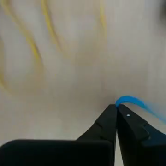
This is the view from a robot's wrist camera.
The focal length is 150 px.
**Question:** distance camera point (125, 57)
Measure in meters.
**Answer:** 0.111 m.

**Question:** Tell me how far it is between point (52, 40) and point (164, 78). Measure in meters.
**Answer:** 0.090 m.

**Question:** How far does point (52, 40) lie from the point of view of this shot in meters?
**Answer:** 0.114 m.

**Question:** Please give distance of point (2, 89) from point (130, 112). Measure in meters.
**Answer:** 0.096 m.

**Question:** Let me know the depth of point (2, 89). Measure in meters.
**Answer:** 0.121 m.

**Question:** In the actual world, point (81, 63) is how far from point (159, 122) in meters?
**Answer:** 0.079 m.

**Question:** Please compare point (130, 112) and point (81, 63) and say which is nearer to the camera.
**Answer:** Point (130, 112).

